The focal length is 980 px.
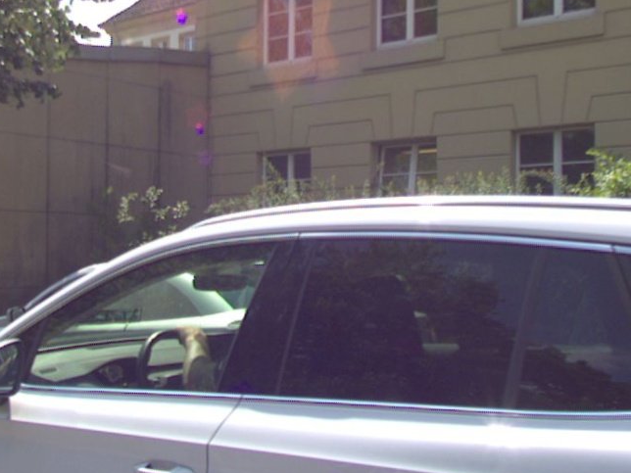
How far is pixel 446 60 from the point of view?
16180mm

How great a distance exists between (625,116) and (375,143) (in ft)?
14.0

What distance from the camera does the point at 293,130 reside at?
59.1 ft

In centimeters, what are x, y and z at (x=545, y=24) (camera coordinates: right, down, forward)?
(340, -310, 1515)

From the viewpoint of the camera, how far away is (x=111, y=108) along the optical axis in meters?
17.3

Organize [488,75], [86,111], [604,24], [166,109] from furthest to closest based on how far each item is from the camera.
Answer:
[166,109] > [86,111] > [488,75] > [604,24]

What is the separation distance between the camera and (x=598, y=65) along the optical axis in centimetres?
1474

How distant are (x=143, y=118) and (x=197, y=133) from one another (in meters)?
1.49

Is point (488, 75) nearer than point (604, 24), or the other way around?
point (604, 24)

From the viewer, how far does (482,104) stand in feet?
51.9

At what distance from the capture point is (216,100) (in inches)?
757

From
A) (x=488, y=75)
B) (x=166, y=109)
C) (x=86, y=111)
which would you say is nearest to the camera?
(x=488, y=75)

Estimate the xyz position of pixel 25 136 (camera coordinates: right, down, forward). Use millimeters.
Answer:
(-4793, -1613, 15756)

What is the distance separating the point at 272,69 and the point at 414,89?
3.31 meters

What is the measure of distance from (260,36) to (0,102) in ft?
30.6

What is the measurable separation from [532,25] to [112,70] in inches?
284

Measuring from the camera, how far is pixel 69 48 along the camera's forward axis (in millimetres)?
10055

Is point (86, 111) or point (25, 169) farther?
point (86, 111)

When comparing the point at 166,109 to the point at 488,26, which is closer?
the point at 488,26

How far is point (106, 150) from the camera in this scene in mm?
17184

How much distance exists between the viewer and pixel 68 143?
1652cm

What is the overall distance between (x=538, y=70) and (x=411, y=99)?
2.24 metres

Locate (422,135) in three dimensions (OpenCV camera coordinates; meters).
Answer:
(1.73, -1.62, 16.42)
